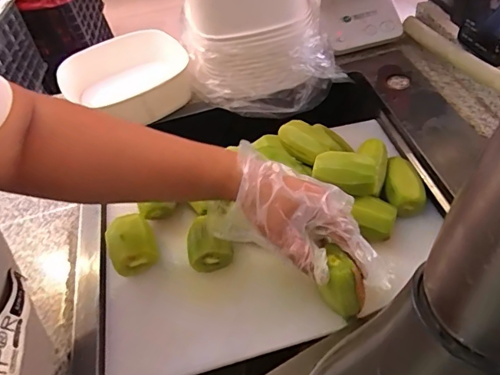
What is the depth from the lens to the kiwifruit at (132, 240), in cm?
44.8
